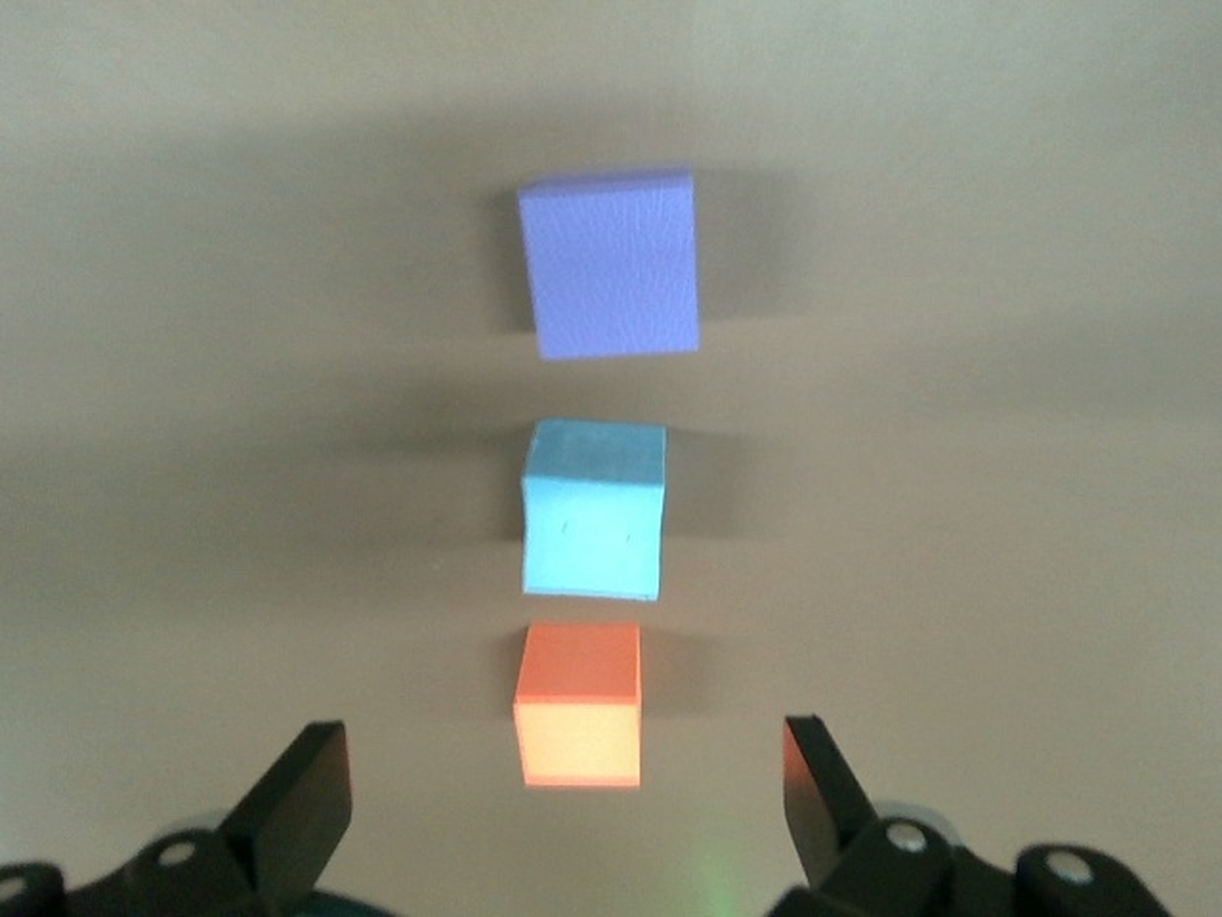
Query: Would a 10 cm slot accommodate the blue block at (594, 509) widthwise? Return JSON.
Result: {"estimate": true}
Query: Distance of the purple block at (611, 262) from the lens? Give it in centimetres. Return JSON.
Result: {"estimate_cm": 26.5}
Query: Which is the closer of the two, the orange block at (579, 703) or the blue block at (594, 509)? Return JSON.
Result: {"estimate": "blue block"}
